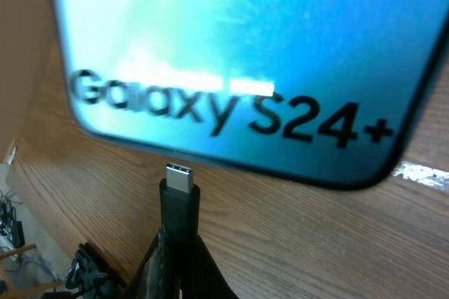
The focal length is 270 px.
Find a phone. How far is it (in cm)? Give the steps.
Position in the image: (272, 87)
Opposite edges: (68, 94), (426, 94)
Size in the image = 426 - 68 = 358 px
True size: about 7.5 cm
Depth = focal length * true size / size in the image = 270 * 7.5 / 358 = 5.7 cm
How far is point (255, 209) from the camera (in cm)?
36.9
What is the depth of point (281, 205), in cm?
35.1
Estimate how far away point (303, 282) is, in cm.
32.4
